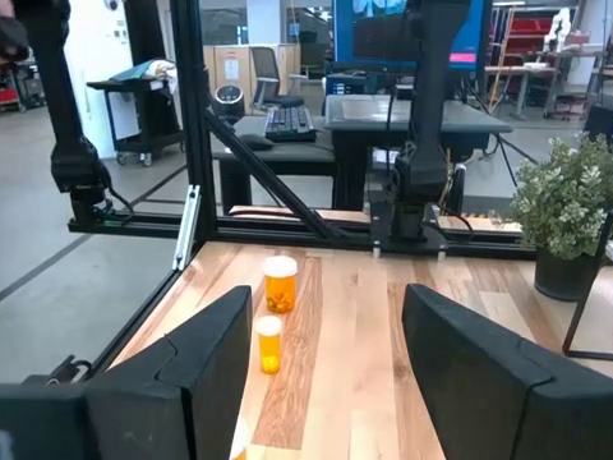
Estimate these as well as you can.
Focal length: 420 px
How far do I need to slide sideways to line up with the white cap at 280,267?
[a] left: 2.2 cm [b] right: 2.2 cm
-> a
